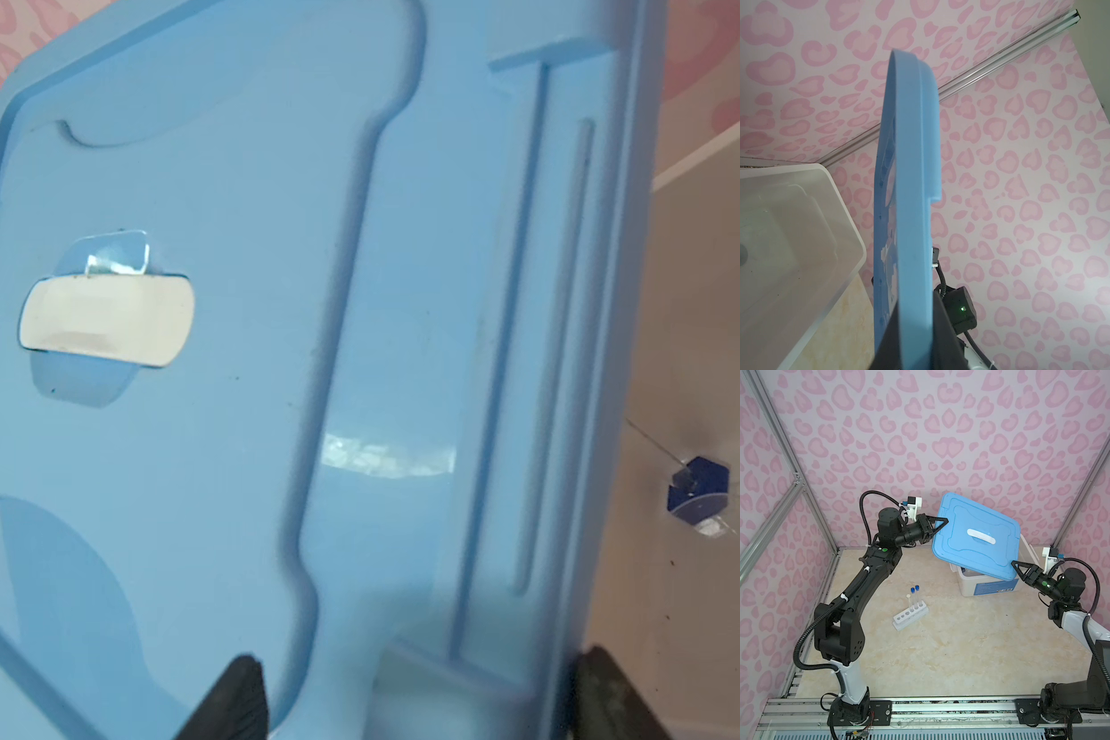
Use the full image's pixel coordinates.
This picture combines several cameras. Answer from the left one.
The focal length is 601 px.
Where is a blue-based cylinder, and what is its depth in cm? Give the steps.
Position in the image: (701, 488)
Edges: (691, 525), (708, 460)
Span in pixels = sqrt((708 - 691)^2 + (525 - 460)^2) = 67 px
Real span: about 4.0 cm
Distance from the camera = focal length * real span / span in pixels = 601 * 4.0 / 67 = 35.9 cm
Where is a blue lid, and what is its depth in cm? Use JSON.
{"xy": [299, 272], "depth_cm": 13.6}
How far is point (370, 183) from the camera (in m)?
0.128
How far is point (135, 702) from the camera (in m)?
0.140
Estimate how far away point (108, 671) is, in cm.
15.0
